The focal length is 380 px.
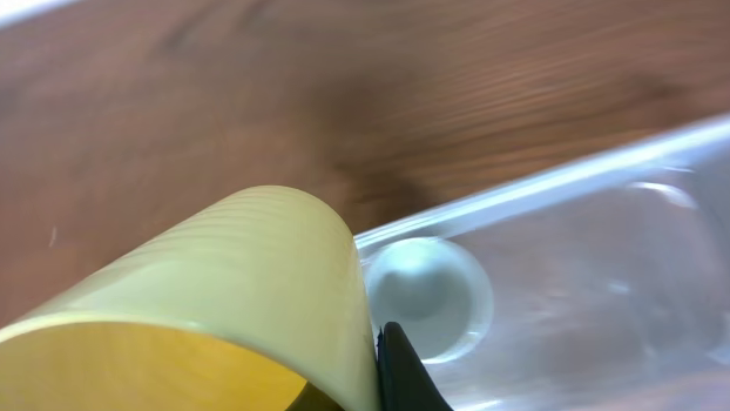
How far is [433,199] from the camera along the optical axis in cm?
33.1

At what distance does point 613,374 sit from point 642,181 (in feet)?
0.520

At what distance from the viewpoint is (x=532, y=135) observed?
33.1 cm

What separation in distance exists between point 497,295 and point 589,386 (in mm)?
98

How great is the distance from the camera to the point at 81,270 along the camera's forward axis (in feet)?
1.163

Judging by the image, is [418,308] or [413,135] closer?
[418,308]

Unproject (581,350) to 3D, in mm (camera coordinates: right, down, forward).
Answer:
(173, 116, 301)

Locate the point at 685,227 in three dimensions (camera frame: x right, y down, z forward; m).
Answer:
(0.262, 0.018, 0.307)

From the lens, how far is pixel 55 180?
0.371m

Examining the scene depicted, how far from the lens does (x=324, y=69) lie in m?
0.359

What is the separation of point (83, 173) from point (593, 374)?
489 millimetres

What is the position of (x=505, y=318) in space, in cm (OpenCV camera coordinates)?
(11.5, 9.3, 31.0)

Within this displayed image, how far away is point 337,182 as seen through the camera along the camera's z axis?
34.2 centimetres

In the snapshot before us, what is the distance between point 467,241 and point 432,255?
0.105 ft

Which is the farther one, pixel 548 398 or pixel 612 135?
pixel 612 135

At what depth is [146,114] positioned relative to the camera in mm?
371

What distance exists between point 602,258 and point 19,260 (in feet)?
1.736

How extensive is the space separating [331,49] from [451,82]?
116 mm

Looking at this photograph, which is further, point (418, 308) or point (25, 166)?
point (25, 166)

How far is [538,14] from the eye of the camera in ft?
1.136

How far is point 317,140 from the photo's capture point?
349 millimetres
